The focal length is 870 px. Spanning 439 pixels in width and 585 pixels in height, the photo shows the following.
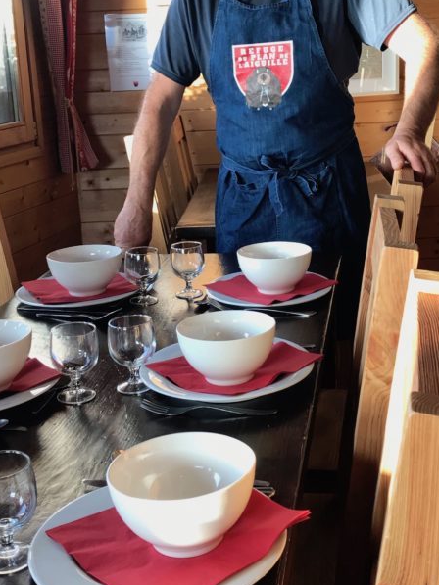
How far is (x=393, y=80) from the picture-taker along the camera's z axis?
385cm

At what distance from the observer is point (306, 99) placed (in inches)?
91.7

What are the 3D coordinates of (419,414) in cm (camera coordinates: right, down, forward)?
(15, 9, 64)

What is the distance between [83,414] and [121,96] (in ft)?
9.44

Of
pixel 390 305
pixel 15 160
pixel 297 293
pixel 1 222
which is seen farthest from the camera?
pixel 15 160

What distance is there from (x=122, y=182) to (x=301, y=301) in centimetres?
246

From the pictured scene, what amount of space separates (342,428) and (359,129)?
2403 millimetres

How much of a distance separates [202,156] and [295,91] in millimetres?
1768

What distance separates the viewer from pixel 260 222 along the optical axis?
240 centimetres

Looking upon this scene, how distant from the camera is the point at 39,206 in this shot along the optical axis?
151 inches

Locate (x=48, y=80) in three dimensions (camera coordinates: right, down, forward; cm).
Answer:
(-77, -95, 393)

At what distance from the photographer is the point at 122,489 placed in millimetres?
957

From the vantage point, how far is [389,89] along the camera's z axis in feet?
12.7

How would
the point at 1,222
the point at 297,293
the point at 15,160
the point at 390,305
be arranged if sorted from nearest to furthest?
the point at 390,305
the point at 297,293
the point at 1,222
the point at 15,160

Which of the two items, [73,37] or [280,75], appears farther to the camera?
[73,37]

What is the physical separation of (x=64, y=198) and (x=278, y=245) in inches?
89.8

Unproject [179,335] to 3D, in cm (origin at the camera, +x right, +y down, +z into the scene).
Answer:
(-6, 7, 138)

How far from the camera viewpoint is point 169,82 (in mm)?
2536

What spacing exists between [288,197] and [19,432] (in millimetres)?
1250

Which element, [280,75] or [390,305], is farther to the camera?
[280,75]

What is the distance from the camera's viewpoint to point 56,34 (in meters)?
3.76

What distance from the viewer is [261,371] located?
55.3 inches
